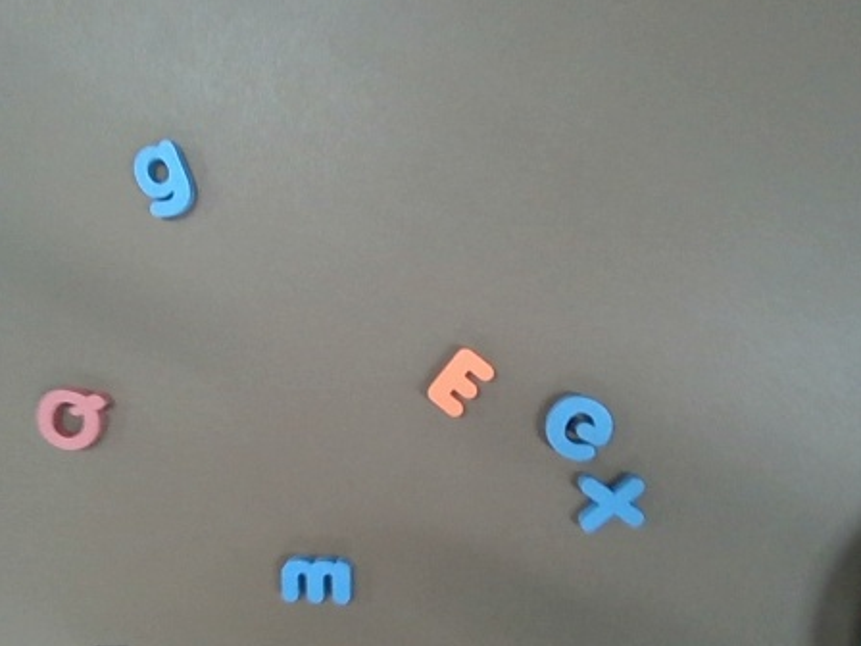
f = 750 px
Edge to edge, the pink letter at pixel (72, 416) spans 3.5 cm.
